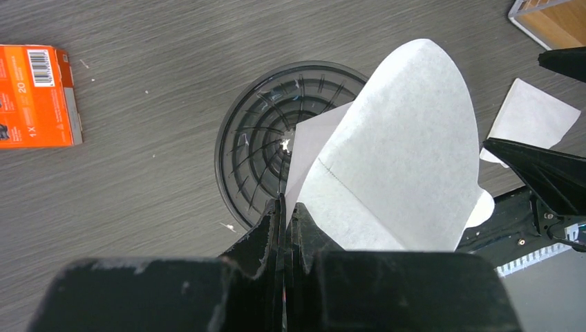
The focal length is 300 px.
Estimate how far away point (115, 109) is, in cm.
33.4
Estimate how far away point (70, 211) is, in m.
0.351
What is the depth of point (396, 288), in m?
0.031
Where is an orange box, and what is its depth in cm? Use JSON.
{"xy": [39, 117], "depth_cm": 30.2}
